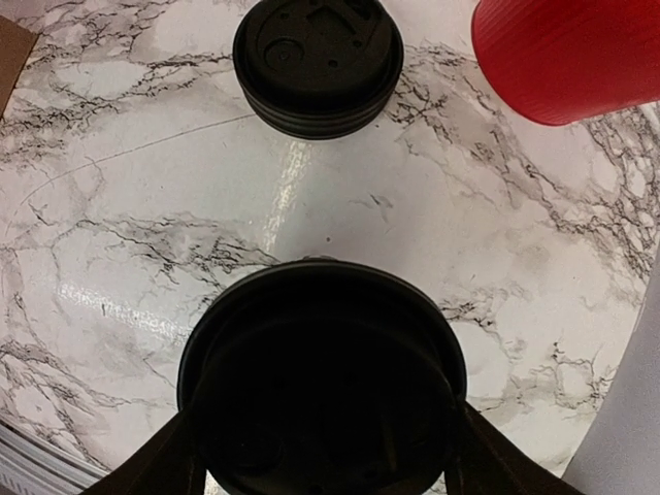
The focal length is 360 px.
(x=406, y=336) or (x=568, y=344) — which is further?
(x=568, y=344)

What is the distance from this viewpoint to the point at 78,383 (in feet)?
0.671

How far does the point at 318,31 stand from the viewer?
0.490ft

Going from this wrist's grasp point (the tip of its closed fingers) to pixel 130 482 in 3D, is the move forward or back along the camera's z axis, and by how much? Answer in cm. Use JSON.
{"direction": "back", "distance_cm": 4.0}

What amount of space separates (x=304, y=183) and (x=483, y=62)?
135mm

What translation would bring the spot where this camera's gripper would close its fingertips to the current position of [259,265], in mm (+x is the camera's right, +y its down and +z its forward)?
(-36, -40, 106)

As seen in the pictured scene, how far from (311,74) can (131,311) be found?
173 millimetres

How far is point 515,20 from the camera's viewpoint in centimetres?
14.1

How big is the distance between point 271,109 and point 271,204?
5.5 centimetres

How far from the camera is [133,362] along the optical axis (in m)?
0.204

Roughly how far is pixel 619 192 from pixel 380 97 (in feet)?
0.672

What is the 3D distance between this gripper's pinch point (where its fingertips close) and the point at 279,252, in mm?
118

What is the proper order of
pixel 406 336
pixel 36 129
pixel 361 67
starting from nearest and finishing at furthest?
1. pixel 406 336
2. pixel 361 67
3. pixel 36 129

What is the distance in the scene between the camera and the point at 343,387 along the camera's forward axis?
8.1 centimetres

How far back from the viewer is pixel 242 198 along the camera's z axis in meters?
0.195

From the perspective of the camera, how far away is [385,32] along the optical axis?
0.487ft

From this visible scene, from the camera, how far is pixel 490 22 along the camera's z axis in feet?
0.538

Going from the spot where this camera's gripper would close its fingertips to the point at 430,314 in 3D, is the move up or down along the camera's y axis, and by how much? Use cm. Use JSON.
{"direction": "up", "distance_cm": 3.3}

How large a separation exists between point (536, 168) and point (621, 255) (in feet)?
0.363

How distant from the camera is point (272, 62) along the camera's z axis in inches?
6.02

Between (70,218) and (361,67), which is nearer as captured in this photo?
(361,67)

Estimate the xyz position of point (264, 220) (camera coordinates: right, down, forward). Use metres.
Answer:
(-0.032, -0.014, 0.196)

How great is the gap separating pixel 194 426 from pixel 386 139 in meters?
0.170

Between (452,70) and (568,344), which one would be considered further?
(568,344)

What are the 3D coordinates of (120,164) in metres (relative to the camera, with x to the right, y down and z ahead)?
(-0.122, -0.049, 0.189)

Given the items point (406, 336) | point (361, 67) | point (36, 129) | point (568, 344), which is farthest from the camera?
point (568, 344)

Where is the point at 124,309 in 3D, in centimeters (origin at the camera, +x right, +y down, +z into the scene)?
(-12.5, 4.1, 19.9)
